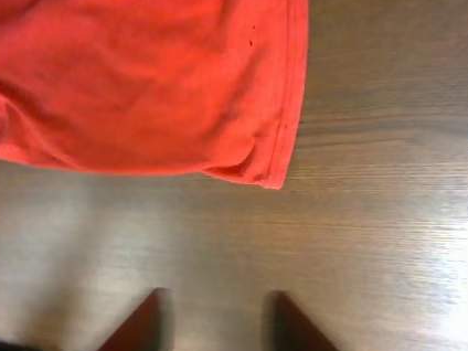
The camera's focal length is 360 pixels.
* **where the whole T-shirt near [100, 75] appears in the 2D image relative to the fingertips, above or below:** Above
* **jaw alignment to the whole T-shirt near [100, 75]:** Left: 4.2 in and up: 0.8 in
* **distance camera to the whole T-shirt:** 12.6 in
